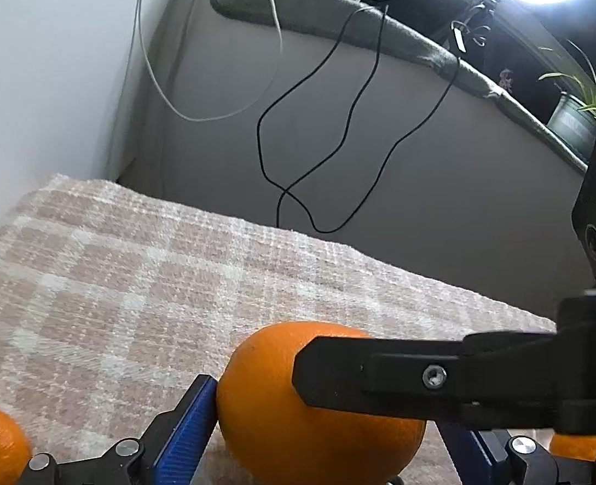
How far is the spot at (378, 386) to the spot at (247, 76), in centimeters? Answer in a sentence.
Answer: The vector from the spot at (378, 386) to the spot at (247, 76) has a length of 44.2 centimeters.
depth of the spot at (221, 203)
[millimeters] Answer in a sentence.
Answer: The spot at (221, 203) has a depth from the camera of 528 millimeters.
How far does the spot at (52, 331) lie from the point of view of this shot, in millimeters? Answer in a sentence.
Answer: The spot at (52, 331) appears at a camera distance of 129 millimeters.
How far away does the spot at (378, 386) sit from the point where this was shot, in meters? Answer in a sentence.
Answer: Relative to the camera, the spot at (378, 386) sits at a depth of 0.065 meters.
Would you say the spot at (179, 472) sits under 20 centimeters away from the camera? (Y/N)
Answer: Y
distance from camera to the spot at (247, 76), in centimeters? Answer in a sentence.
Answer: From where the picture was taken, the spot at (247, 76) is about 41.5 centimeters away.
